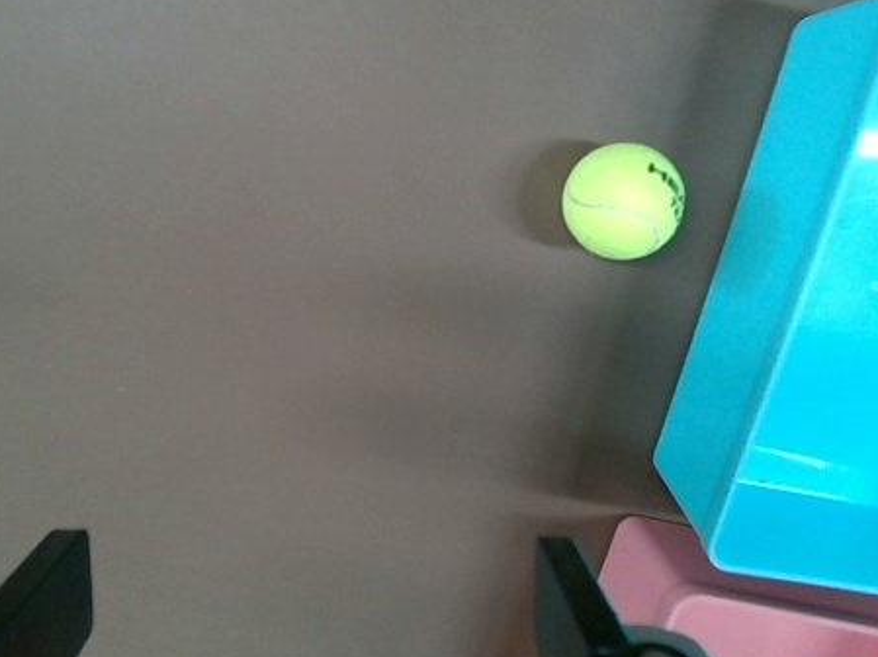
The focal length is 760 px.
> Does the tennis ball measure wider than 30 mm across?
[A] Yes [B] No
A
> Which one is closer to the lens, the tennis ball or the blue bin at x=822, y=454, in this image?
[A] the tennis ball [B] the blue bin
A
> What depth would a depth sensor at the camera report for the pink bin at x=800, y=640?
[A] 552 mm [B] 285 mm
A
